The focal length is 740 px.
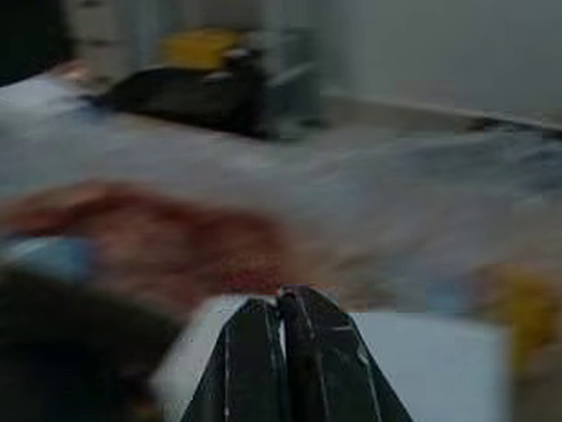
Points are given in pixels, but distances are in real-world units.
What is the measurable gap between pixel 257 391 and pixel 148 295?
9.11 inches

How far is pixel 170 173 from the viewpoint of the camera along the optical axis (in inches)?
13.89

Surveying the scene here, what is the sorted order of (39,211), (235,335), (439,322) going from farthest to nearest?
1. (39,211)
2. (439,322)
3. (235,335)

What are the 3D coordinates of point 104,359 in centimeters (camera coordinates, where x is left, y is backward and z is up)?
(7.2, -29.9, -6.0)

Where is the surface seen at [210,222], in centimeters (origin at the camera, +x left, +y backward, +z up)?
(3.3, -34.2, -0.5)

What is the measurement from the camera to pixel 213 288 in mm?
314

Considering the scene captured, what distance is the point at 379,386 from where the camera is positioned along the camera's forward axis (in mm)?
80

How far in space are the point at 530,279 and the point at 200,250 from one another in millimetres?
137

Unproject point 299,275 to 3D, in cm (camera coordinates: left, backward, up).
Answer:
(-0.7, -29.7, -2.5)

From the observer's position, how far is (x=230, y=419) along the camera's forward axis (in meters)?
0.08

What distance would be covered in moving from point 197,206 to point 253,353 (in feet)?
0.84

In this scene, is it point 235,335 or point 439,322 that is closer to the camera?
point 235,335

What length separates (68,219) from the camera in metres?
0.34

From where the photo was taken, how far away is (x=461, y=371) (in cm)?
21.9

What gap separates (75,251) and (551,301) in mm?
197

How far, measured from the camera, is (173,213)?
34.7 centimetres

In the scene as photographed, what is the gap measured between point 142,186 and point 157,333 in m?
0.09

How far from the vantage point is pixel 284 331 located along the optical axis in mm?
95

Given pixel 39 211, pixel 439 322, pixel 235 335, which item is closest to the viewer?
pixel 235 335

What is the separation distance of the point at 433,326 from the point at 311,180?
0.09m

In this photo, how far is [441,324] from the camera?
0.24 meters

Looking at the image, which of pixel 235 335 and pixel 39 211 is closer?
pixel 235 335
